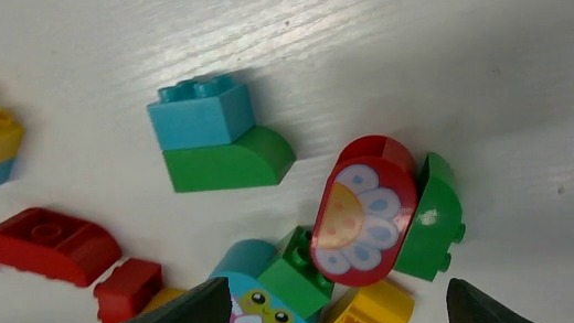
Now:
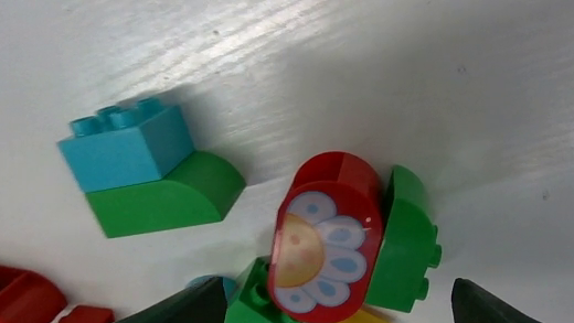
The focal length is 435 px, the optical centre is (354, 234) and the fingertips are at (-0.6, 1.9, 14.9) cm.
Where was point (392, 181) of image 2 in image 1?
[427, 165]
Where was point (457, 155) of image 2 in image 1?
[485, 148]
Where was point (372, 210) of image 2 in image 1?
[409, 186]
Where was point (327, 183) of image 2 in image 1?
[373, 158]
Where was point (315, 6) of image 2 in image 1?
[375, 6]
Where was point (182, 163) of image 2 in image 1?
[246, 134]
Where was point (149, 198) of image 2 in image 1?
[218, 160]
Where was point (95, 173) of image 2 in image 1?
[174, 134]
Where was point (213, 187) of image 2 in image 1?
[272, 156]
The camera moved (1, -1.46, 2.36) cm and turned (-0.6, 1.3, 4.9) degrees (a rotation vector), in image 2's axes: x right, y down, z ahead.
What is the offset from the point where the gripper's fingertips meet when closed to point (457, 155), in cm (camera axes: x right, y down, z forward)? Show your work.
Match in image 1: (485, 148)
Lens distortion: small
Corrected for the turn = (485, 148) rotated by (0.6, -1.3, -4.9) degrees = (467, 133)
Parallax in y = 133 - 155 = -22 px
Pixels from centre = 133 - 234 = -101 px
Depth = (focal length * move down - pixels from centre * move ahead) / parallax = (435 * (-1.46) - (-101) * 2.36) / (-22) = (-635.1 - (-238.36)) / (-22) = -396.74 / (-22) = 18.0 cm
Right of the camera = (x - centre x) * depth / focal length = (457 - 354) * 18.0 / 435 = 4.3 cm
Down from the camera = (y - centre y) * depth / focal length = (155 - 234) * 18.0 / 435 = -3.3 cm
Offset = (right, down, depth) - fingertips = (4.3, -3.3, 18.0) - (-0.6, 1.9, 14.9) = (4.9, -5.2, 3.1) cm
Between the fingers? no
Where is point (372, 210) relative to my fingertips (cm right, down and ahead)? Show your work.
Match in image 1: (409, 186)
Lens distortion: small
Corrected for the turn = (409, 186) rotated by (0.6, -1.3, -4.9) degrees = (395, 177)
Parallax in y = 177 - 210 = -33 px
Pixels from centre = 177 - 234 = -57 px
Depth = (focal length * move down - pixels from centre * move ahead) / parallax = (435 * (-1.46) - (-57) * 2.36) / (-33) = (-635.1 - (-134.52)) / (-33) = -500.58 / (-33) = 15.2 cm
Right of the camera = (x - centre x) * depth / focal length = (372 - 354) * 15.2 / 435 = 0.6 cm
Down from the camera = (y - centre y) * depth / focal length = (210 - 234) * 15.2 / 435 = -0.8 cm
Offset = (right, down, depth) - fingertips = (0.6, -0.8, 15.2) - (-0.6, 1.9, 14.9) = (1.2, -2.7, 0.3) cm
Between the fingers? no
